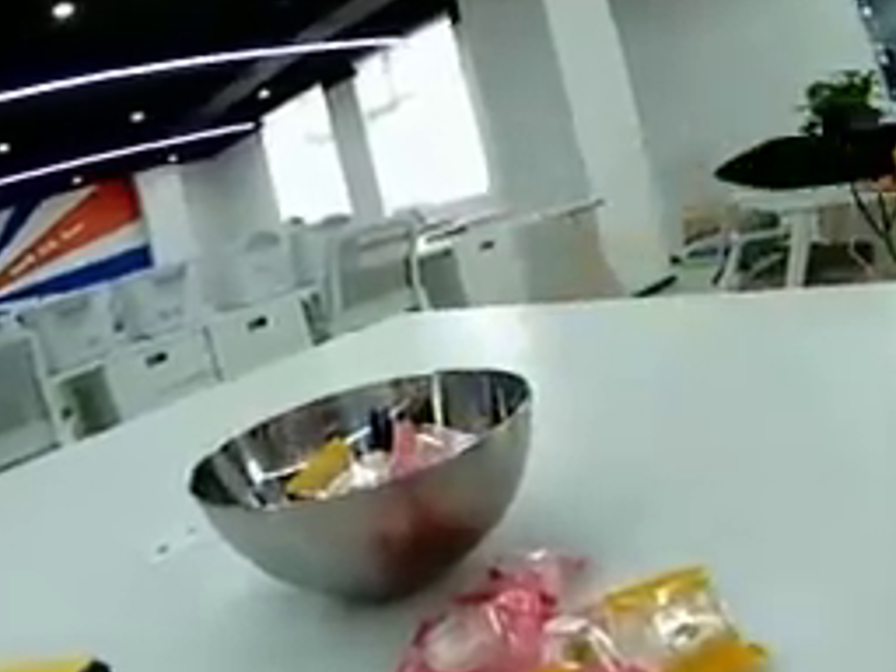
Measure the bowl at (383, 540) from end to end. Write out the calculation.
True size ~ 15.5 cm
Endpoints: (230, 541), (526, 442)
Size in pixels = sqrt((526 - 230)**2 + (541 - 442)**2) = 312 px
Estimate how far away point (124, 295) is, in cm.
224.1
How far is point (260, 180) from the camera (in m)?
6.180
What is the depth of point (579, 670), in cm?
26.9
